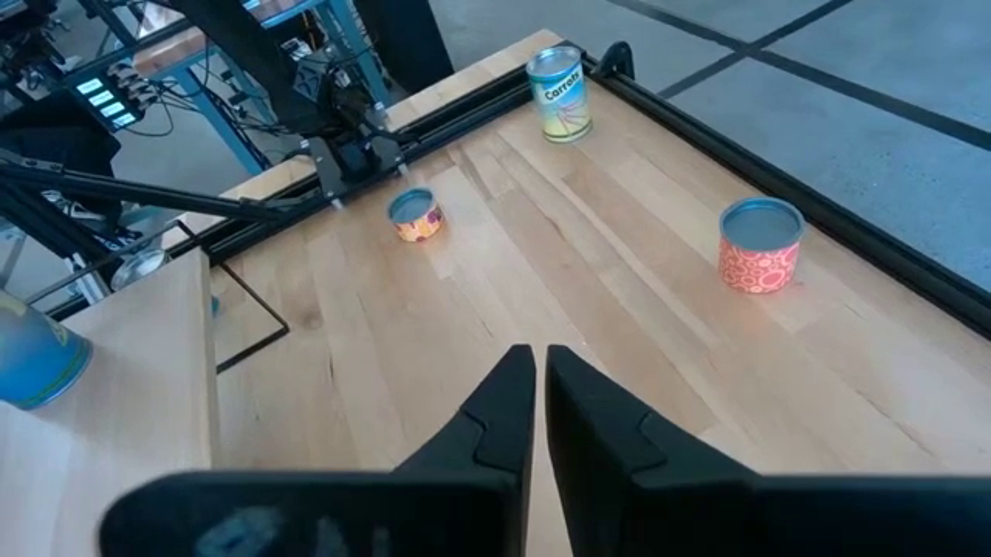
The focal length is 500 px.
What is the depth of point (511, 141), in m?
0.702
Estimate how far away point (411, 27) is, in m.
2.490
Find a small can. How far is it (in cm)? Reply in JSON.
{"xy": [414, 209], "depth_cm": 61.2}
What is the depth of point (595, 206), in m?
0.570
